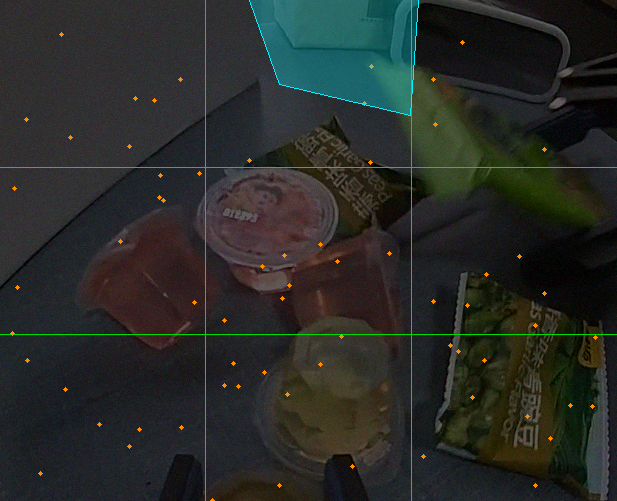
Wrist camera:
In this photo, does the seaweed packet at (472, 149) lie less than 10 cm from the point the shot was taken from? No
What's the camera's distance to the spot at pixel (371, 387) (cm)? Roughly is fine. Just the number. 12
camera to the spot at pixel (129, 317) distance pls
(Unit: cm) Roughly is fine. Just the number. 15
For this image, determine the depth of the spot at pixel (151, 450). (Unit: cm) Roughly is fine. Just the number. 13
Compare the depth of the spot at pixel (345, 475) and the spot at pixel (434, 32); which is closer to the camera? spot at pixel (345, 475)
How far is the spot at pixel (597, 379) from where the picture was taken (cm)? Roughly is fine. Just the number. 15
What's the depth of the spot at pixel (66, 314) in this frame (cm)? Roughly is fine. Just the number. 16
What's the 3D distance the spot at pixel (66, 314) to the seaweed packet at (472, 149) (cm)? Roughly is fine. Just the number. 15
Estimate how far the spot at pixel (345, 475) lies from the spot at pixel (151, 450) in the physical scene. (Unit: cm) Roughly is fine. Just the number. 6
